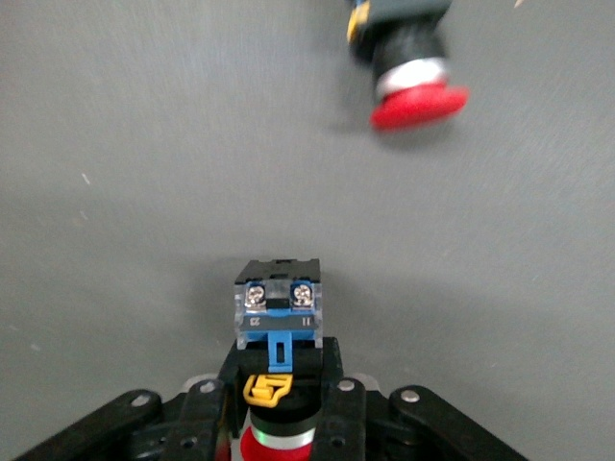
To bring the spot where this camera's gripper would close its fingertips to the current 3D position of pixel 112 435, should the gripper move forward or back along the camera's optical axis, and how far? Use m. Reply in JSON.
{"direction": "back", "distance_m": 0.068}

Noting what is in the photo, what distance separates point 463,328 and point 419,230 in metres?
0.055

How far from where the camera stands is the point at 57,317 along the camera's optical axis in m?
0.178

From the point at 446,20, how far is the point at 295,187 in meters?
0.099

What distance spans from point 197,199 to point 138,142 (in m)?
0.036

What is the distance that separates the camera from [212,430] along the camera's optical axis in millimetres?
90

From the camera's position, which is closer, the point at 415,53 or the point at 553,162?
the point at 415,53

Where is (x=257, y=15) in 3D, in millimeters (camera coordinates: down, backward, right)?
(-95, -160, -23)

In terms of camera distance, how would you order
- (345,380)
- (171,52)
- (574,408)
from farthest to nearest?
(574,408) > (171,52) > (345,380)

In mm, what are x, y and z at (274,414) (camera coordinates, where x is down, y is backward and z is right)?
(64, -132, -13)

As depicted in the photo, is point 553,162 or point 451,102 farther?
point 553,162

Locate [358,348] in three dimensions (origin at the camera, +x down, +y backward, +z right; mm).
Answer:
(56, -184, 24)

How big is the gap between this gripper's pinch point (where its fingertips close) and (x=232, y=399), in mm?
43

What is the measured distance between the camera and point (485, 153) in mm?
171

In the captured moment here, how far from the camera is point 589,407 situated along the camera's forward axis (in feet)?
0.631

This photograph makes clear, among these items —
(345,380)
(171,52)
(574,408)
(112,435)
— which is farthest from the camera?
(574,408)

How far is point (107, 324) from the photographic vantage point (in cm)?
17.9

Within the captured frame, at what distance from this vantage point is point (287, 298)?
131 mm

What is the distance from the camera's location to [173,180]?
0.556 ft

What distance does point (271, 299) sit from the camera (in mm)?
130

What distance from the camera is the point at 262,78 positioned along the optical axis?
0.538 feet

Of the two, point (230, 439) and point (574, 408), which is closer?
point (230, 439)

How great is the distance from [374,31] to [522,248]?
12.1 cm

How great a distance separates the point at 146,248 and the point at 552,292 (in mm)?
198

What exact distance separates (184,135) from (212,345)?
3.94 inches

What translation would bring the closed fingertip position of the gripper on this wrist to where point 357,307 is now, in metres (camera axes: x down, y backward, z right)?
(-0.027, -0.017, 0.033)

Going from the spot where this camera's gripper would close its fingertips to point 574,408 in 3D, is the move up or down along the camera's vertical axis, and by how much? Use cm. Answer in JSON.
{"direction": "down", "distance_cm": 2.8}
